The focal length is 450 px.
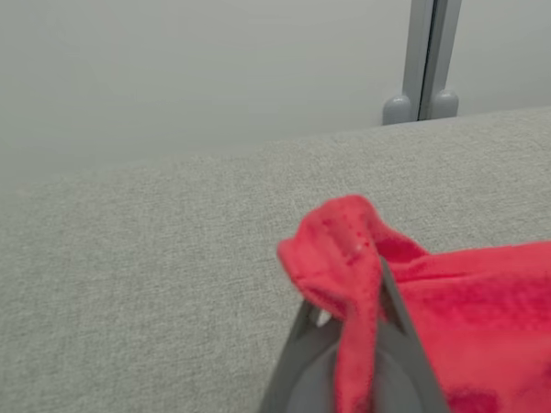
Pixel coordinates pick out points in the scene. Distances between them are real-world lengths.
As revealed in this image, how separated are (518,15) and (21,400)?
2.064 feet

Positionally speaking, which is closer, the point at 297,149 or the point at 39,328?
the point at 39,328

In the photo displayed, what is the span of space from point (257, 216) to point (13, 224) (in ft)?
0.43

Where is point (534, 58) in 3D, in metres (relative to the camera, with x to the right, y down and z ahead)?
(0.357, -0.210, 0.579)

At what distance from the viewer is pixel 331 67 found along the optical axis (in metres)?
0.56

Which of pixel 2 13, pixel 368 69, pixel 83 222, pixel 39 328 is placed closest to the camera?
pixel 39 328

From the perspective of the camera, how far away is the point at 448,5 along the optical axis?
532 mm

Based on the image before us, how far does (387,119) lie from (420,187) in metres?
0.39

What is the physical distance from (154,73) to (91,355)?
16.83 inches

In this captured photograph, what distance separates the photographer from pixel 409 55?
56.5cm

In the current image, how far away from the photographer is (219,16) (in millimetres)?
519

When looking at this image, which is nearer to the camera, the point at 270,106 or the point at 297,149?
the point at 297,149

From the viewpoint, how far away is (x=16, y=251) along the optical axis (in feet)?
0.81

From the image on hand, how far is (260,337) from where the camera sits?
0.588 feet

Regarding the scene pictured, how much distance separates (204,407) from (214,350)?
0.076ft

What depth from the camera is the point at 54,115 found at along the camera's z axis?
0.57 meters

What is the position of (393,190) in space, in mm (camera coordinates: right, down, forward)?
(66, -10, 247)

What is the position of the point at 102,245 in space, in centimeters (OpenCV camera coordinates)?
(-8.3, 2.0, 23.9)

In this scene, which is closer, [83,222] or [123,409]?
[123,409]

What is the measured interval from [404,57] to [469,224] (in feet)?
1.34

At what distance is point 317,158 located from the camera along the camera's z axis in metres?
0.29

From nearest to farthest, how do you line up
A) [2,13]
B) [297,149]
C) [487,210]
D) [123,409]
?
1. [123,409]
2. [487,210]
3. [297,149]
4. [2,13]

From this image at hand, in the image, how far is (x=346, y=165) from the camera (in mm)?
278
